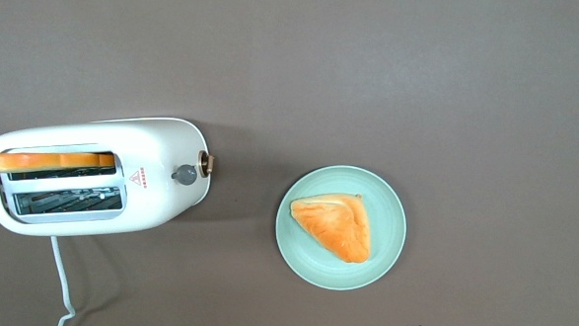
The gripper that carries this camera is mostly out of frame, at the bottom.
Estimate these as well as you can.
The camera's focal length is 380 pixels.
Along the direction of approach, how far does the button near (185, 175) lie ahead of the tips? 29.5 centimeters
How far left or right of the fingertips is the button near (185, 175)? left 14.8 centimeters
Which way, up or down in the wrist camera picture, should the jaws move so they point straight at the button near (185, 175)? up
